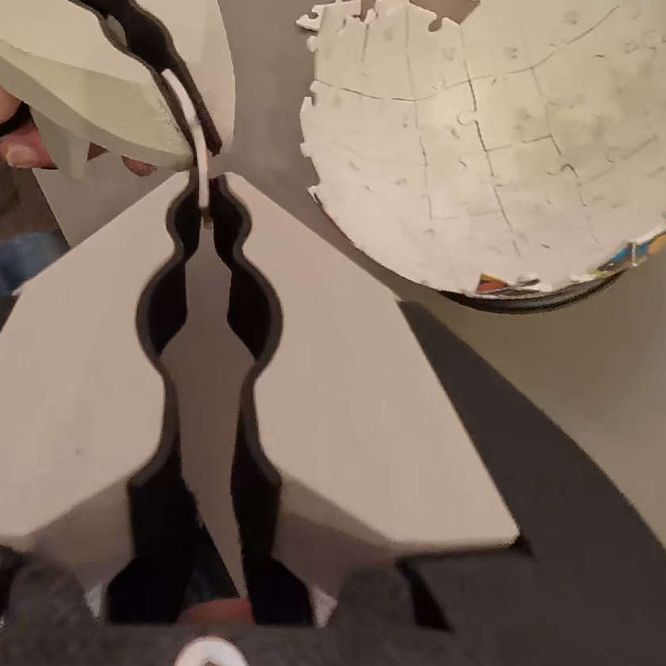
greater camera distance (the spot at pixel (357, 596), the spot at pixel (480, 386)) = spot at pixel (480, 386)
the spot at pixel (562, 270)/the spot at pixel (402, 425) farther from lens = spot at pixel (562, 270)
camera-to-spot at pixel (507, 412) distance (cm) = 8.6
